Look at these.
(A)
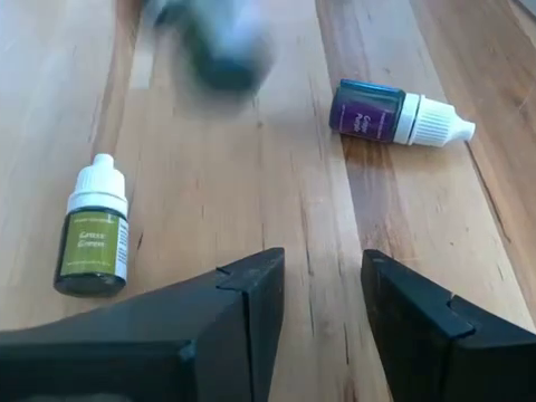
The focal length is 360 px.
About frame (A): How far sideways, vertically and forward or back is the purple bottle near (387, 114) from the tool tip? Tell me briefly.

It's 0.9 inches to the right, 1.6 inches up and 1.3 inches forward.

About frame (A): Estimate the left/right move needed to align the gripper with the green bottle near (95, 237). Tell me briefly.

Estimate: 2.8 inches to the left.

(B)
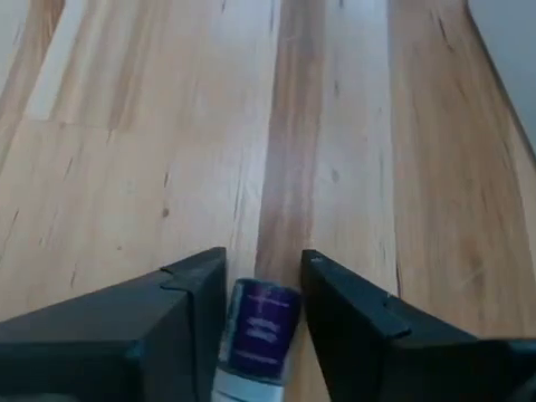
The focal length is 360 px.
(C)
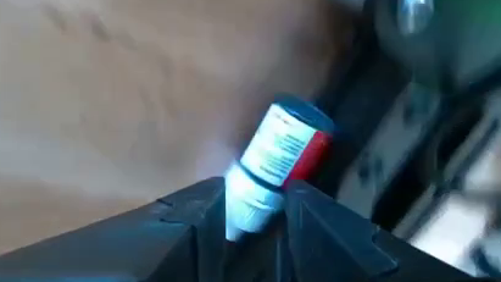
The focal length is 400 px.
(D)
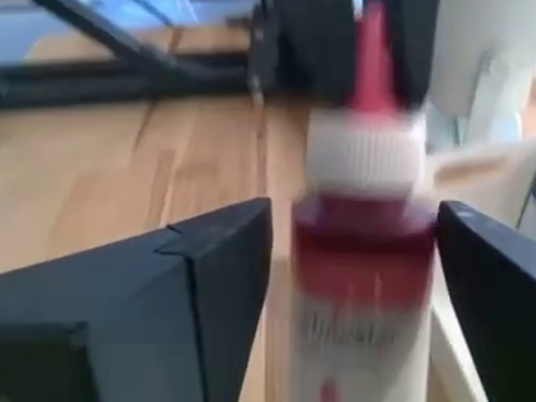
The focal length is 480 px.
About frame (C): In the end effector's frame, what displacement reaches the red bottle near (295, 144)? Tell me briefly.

The move is 0.3 inches to the right, 0.6 inches up and 0.0 inches forward.

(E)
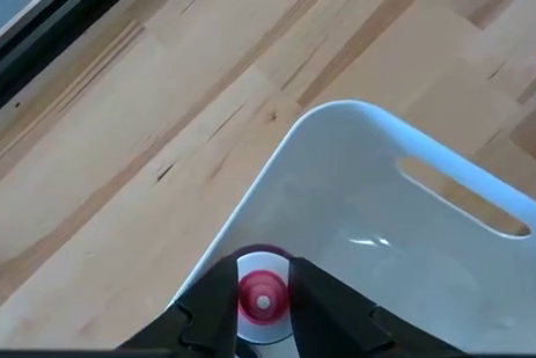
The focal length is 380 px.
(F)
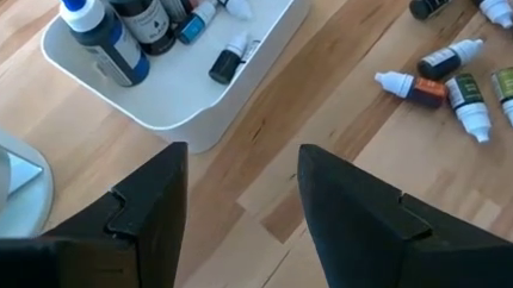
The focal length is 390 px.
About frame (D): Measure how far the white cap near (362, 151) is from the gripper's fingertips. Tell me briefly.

Around 0.7 inches to the white cap near (362, 151).

